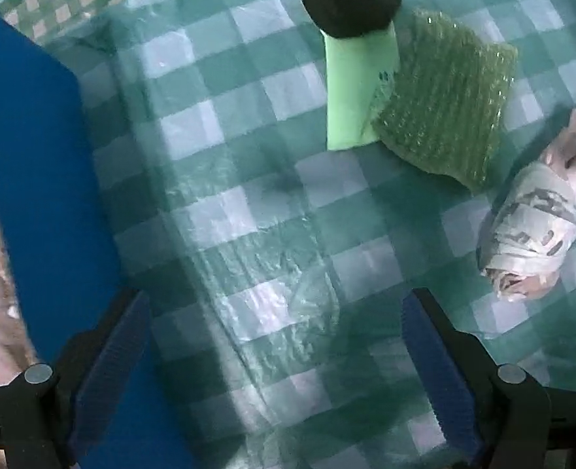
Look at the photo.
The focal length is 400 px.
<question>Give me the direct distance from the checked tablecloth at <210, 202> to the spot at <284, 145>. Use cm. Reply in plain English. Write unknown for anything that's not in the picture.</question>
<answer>Measured in 3D, the distance from the checked tablecloth at <210, 202> to the spot at <284, 145> is 5.5cm.</answer>
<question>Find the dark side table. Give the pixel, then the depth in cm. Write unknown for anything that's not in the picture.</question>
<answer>unknown</answer>
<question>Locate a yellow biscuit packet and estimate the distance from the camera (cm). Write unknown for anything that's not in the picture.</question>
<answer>unknown</answer>
